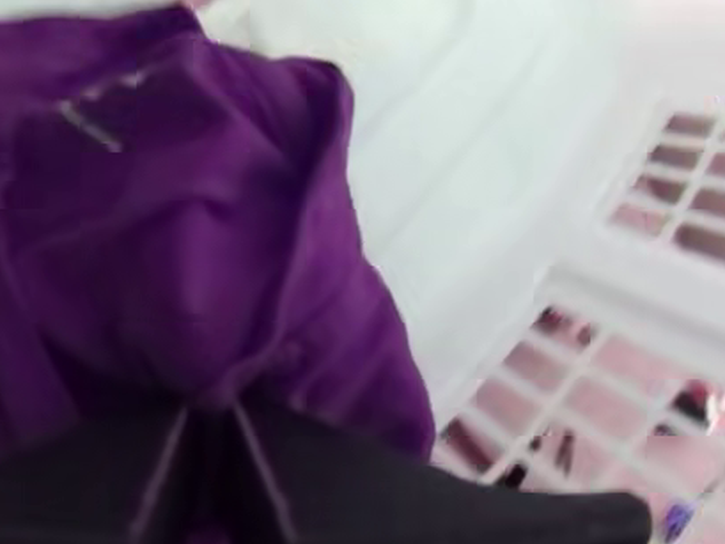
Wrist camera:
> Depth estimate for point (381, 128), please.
24.1 cm.
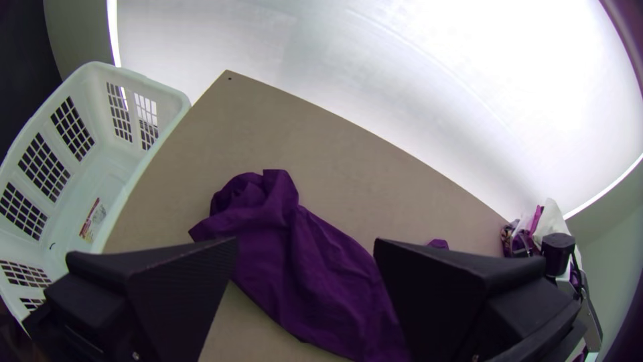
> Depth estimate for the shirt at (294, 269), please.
27.8 cm.
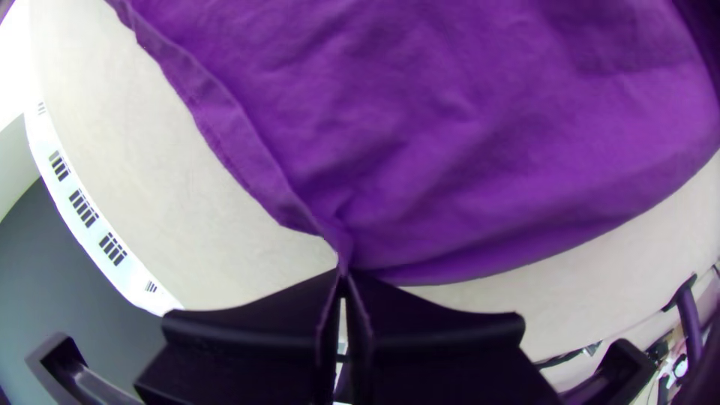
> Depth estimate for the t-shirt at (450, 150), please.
7.2 cm.
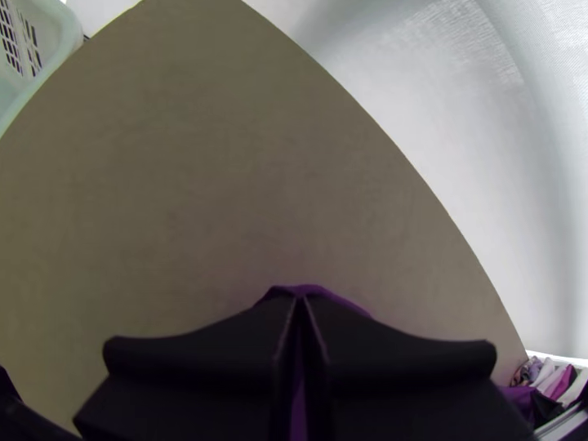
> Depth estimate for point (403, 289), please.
24.5 cm.
